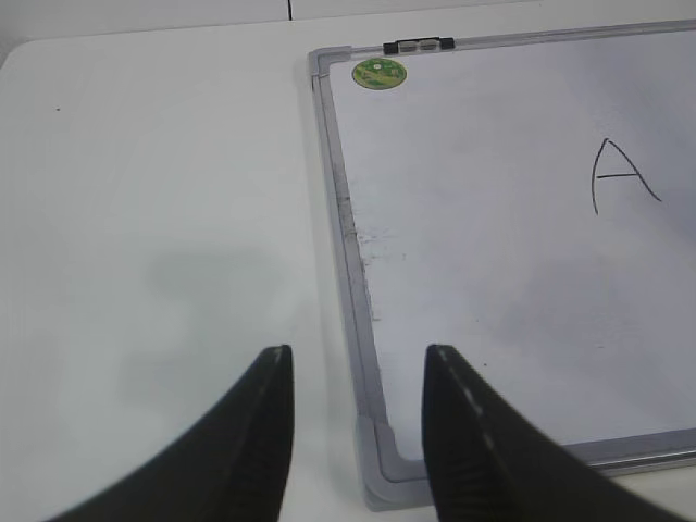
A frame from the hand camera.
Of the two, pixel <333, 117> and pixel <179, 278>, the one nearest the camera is pixel <179, 278>.
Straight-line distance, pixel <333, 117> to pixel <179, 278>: 21.2 cm.
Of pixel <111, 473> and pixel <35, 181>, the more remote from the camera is pixel <35, 181>.
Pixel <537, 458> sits 7.5 cm from the camera.
